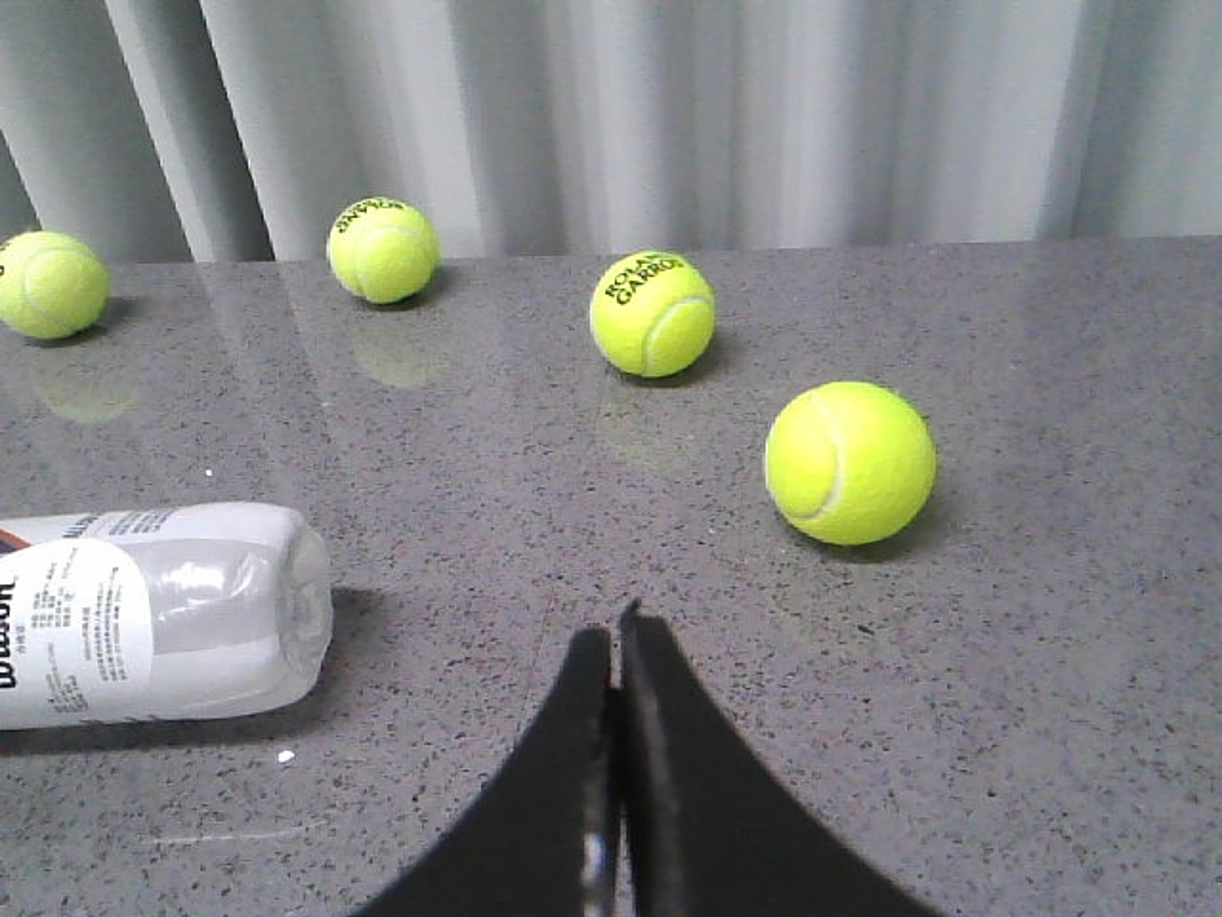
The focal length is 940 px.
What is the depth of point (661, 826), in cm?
7.4
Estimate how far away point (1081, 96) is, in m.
0.58
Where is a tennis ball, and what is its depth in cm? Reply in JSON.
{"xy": [850, 457], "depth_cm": 35.8}
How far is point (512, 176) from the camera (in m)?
0.67
